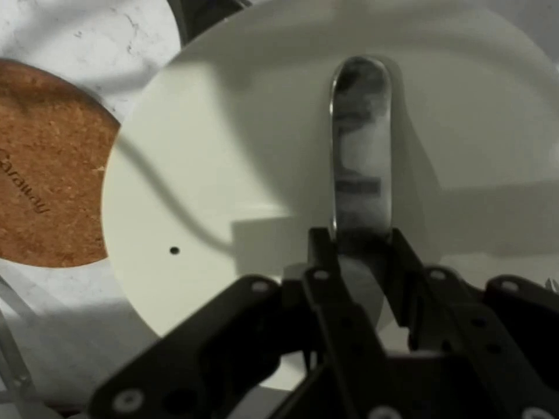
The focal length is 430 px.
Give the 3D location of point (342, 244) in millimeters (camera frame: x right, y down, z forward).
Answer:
(23, 13, 157)

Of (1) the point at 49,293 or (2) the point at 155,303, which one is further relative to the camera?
(1) the point at 49,293

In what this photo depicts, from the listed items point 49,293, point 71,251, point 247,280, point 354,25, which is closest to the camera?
point 247,280

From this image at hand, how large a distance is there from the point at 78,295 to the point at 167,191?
291 mm

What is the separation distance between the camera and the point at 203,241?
0.577 ft

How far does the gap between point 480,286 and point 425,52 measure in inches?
4.16

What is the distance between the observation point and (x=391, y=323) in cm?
17.9

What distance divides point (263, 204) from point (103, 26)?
177 millimetres

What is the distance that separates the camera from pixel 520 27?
269 mm

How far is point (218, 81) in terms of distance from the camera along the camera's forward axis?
0.494ft

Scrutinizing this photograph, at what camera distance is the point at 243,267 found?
0.596ft

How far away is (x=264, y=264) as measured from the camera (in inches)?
7.15

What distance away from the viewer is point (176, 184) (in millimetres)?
165

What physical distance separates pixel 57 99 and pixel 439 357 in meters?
0.277

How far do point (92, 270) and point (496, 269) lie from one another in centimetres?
32.8

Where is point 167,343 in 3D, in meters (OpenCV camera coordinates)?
(-0.025, 0.030, 0.097)

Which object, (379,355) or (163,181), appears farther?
(163,181)

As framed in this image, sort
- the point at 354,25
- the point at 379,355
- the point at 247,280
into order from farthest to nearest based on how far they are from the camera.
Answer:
the point at 354,25 > the point at 247,280 > the point at 379,355

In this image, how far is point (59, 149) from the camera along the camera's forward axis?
29.9 centimetres

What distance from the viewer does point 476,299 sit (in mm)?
120

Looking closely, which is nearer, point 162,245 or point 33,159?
point 162,245

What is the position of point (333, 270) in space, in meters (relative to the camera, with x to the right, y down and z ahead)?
(0.017, 0.019, 0.131)

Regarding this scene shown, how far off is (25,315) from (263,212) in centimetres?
36.1
